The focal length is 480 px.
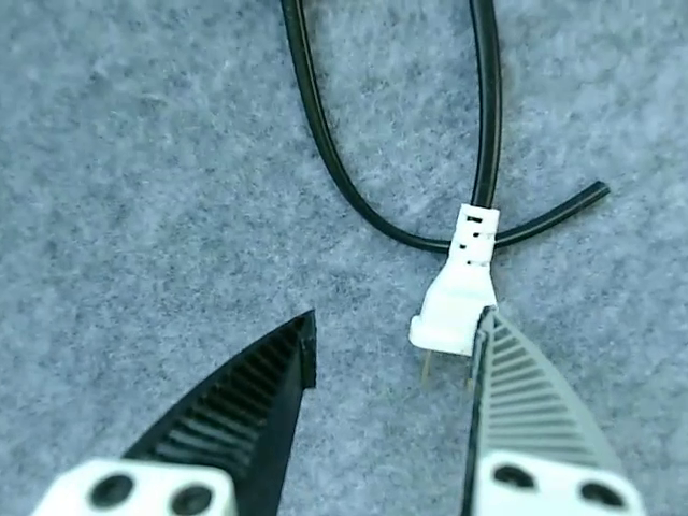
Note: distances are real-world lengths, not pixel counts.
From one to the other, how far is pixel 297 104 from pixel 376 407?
0.306 ft

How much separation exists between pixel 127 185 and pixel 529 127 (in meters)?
0.111

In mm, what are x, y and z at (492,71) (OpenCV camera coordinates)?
(36, -46, 119)

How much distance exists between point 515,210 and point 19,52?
140 mm

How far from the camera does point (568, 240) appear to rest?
132 millimetres

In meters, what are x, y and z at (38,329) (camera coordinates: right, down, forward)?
(-0.097, 0.022, 0.154)

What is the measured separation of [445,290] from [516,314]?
2.7 cm

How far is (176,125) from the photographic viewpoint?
13.3cm

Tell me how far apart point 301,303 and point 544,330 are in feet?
0.232

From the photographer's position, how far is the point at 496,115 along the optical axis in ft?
0.398

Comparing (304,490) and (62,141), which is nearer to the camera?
(62,141)

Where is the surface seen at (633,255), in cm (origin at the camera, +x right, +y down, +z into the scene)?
(7.8, -0.1, 13.2)

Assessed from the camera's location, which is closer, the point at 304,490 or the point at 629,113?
the point at 629,113

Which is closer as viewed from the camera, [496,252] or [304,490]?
[496,252]

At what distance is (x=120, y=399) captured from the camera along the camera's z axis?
6.23 inches

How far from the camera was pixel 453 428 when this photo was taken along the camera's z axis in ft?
0.498

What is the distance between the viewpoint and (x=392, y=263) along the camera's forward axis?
138 mm

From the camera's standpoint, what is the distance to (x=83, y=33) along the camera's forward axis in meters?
0.128

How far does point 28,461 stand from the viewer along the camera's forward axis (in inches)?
6.63

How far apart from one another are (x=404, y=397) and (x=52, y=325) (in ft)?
0.369

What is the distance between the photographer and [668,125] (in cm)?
12.2
